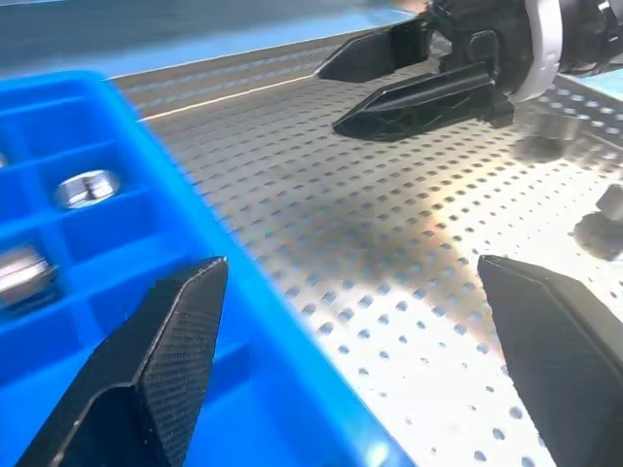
Question: how far between pixel (234, 89) and pixel (5, 259)
[cm]
Answer: 31.3 cm

Question: Depth of pixel (551, 292) from the viewer (cm)?
Answer: 7.4 cm

Question: Distance of pixel (487, 99) from the lens (cm)?
Answer: 18.9 cm

Question: dist pixel (95, 75) to pixel (402, 269) (cm)?
Answer: 24.5 cm

Question: Which is nearer to the camera, would you say: pixel (5, 259) or pixel (95, 75)?
Answer: Pixel (5, 259)

Question: Which is at a greater distance from the camera, pixel (402, 269) or pixel (453, 218)?
Answer: Pixel (453, 218)

